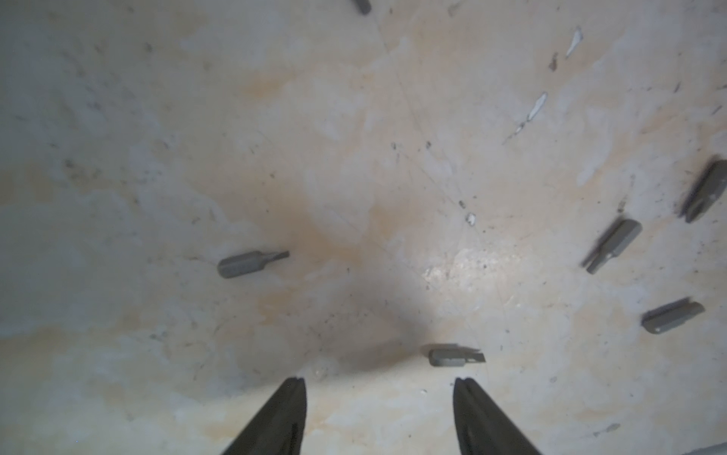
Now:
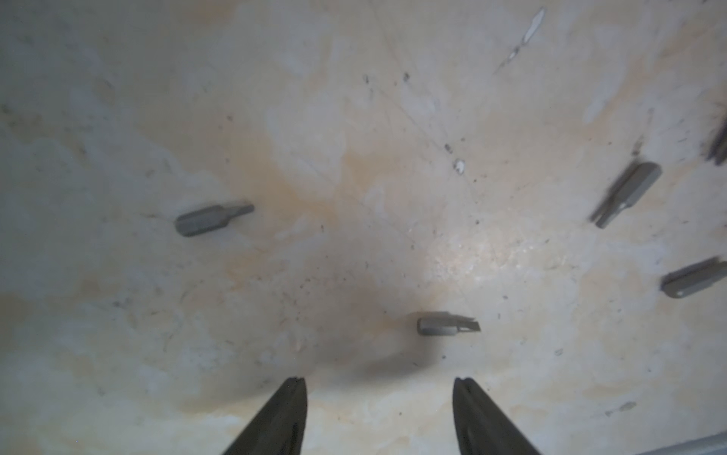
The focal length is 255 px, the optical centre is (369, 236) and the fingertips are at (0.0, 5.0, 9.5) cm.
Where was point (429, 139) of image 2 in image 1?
[446, 196]
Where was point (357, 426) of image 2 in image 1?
[369, 448]
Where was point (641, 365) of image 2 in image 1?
[625, 390]
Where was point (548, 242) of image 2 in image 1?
[545, 284]
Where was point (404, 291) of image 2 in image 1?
[418, 326]
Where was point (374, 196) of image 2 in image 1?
[395, 244]
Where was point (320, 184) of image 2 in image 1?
[349, 233]
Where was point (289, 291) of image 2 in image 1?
[314, 325]
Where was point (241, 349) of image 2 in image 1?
[266, 378]
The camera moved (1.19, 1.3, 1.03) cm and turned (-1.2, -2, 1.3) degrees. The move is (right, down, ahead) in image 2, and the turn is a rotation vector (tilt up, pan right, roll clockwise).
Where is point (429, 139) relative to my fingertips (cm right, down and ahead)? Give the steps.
In image 1: (446, 196)
Lens distortion: small
Corrected for the turn = (446, 196) rotated by (1.2, 2, -1.3) degrees = (455, 188)
Disparity in y = 188 - 139 = 49 px
Pixels from centre = 188 - 236 = -48 px
Depth = (focal length × move down - pixels from centre × move ahead) / disparity = (255 × 1.3 - (-48) × 1.03) / 49 = (331.5 - (-49.44)) / 49 = 380.94 / 49 = 7.8 cm
Right of the camera ≈ 1.8 cm
Down from the camera ≈ -2.8 cm
From the fingertips = (right, down, depth) - fingertips = (1.8, -2.8, 7.8) - (0.0, 5.0, 9.5) = (1.8, -7.8, -1.7) cm
If I closed now, would that point be between the fingertips? no
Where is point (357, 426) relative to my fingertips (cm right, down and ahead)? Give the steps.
In image 1: (369, 448)
Lens distortion: small
Corrected for the turn = (369, 448) rotated by (1.2, 2, -1.3) degrees = (383, 439)
Disparity in x = 383 - 357 = 26 px
Pixels from centre = 383 - 369 = 14 px
Depth = (focal length × move right - pixels from centre × move ahead) / disparity = (255 × 1.19 - 14 × 1.03) / 26 = (303.45 - 14.42) / 26 = 289.03 / 26 = 11.1 cm
Right of the camera ≈ -0.5 cm
Down from the camera ≈ 7.7 cm
From the fingertips = (right, down, depth) - fingertips = (-0.5, 7.7, 11.1) - (0.0, 5.0, 9.5) = (-0.5, 2.7, 1.6) cm
If I closed now, would that point be between the fingertips? no
